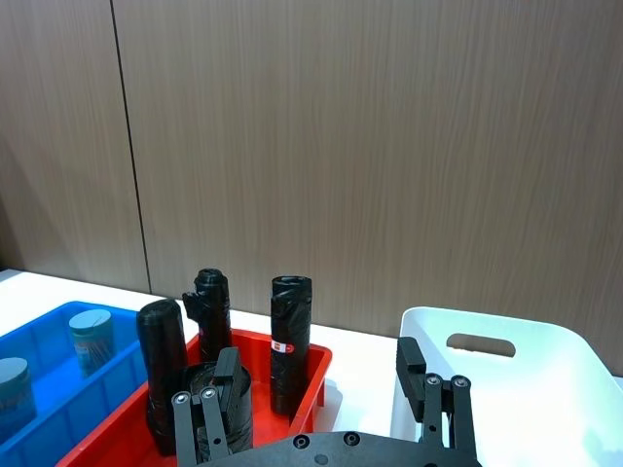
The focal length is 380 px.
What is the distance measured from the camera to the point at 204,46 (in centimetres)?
56.6

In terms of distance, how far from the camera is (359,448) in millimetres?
101

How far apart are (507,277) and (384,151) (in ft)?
0.811

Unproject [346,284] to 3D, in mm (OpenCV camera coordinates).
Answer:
(58, 81, 613)

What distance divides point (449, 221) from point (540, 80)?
201 mm

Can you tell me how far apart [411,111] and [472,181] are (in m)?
0.124

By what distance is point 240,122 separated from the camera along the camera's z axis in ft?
1.917

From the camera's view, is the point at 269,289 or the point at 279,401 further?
the point at 269,289

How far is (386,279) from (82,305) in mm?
452

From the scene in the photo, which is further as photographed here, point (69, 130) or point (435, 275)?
point (69, 130)

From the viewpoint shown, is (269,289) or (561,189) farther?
(269,289)

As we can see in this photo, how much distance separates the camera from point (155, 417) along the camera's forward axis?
0.377m

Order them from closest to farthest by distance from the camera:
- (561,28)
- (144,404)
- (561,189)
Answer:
(144,404) < (561,28) < (561,189)

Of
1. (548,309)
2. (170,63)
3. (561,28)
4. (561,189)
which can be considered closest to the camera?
(561,28)

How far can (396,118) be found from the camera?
515mm

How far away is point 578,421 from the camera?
15.57 inches

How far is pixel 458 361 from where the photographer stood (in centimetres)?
47.7

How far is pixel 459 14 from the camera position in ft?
1.498

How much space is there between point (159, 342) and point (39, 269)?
0.628 meters

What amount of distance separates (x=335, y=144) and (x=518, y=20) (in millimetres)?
262

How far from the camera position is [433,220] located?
1.773 ft

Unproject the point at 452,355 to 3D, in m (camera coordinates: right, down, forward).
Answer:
(0.178, 0.152, 0.476)

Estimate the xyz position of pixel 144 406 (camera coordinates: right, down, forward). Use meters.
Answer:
(-0.170, 0.178, 0.392)
